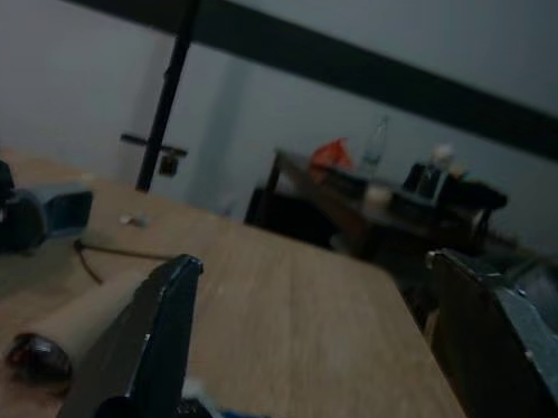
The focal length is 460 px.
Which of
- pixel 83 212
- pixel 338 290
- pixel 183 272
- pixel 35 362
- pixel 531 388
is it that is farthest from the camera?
pixel 338 290

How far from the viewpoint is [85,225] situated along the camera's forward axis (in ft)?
1.535

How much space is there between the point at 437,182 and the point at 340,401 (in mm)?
976

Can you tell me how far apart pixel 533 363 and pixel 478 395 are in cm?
2.0

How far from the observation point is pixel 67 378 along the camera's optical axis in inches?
10.56

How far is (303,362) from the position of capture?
0.379 metres

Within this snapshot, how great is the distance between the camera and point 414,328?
0.541m

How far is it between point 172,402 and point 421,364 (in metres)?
0.414

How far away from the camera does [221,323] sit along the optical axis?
39.3 centimetres

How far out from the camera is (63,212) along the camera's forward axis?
438 mm

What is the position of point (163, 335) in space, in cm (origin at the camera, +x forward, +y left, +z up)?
(8.2, 2.1, -2.3)

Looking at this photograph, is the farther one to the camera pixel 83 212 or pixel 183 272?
pixel 83 212

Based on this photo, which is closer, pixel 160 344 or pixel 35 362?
pixel 160 344

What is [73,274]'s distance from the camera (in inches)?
15.21

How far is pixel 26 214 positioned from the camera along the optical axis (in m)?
0.376

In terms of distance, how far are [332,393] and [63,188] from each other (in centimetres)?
30.9

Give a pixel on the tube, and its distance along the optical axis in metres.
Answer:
(83, 326), 0.274 metres

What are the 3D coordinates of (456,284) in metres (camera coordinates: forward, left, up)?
(0.098, -0.038, -0.016)
